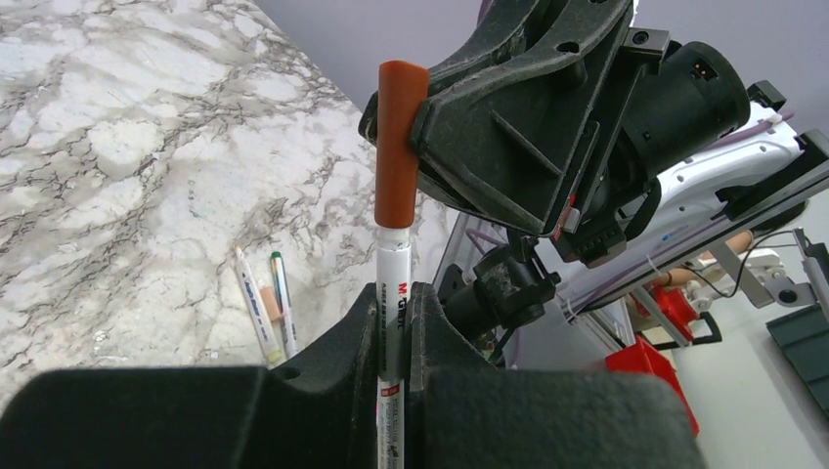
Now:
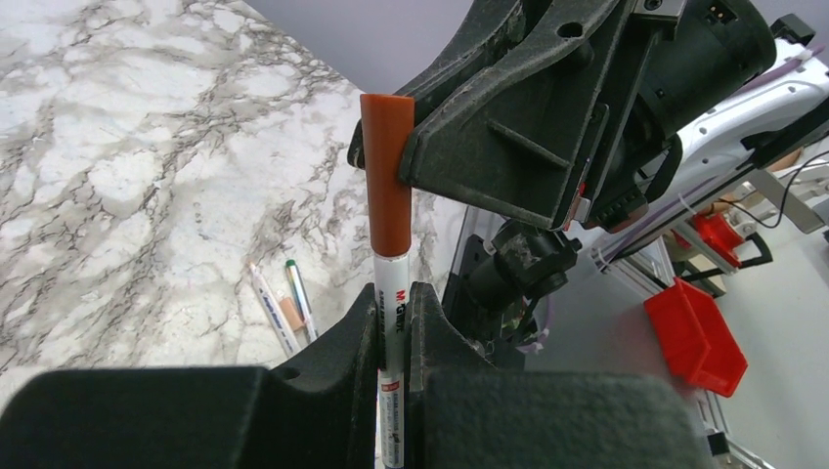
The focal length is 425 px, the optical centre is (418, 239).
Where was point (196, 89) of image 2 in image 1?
[208, 78]
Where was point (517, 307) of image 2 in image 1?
[489, 339]
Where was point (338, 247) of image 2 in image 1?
[324, 250]
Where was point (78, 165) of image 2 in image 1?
[80, 121]
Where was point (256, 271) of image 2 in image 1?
[241, 255]
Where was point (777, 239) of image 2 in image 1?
[726, 324]
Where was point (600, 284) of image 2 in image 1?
[567, 335]
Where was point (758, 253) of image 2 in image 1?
[709, 332]
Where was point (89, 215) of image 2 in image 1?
[82, 170]
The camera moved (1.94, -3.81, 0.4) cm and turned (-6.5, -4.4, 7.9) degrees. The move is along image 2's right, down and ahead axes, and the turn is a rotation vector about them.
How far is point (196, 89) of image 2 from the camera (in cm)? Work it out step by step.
Same point in image 1: (208, 78)
Lens distortion: small
With the camera's turn undone = (208, 78) rotated by (6.5, 4.4, -7.9) degrees = (215, 57)
Parallax in y = 57 − 89 = -32 px
Pixels from centre = 57 − 239 = -182 px
Depth = (focal length × move down − pixels from centre × move ahead) / parallax = (425 × (-3.81) − (-182) × 0.4) / (-32) = (-1619.25 − (-72.8)) / (-32) = -1546.45 / (-32) = 48.3 cm
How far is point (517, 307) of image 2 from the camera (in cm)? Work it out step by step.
Same point in image 1: (489, 339)
Lens distortion: small
With the camera's turn undone = (489, 339) rotated by (6.5, 4.4, -7.9) degrees = (531, 278)
Parallax in y = 278 − 307 = -29 px
Pixels from centre = 278 − 239 = 39 px
Depth = (focal length × move down − pixels from centre × move ahead) / parallax = (425 × (-3.81) − 39 × 0.4) / (-29) = (-1619.25 − 15.6) / (-29) = -1634.85 / (-29) = 56.4 cm
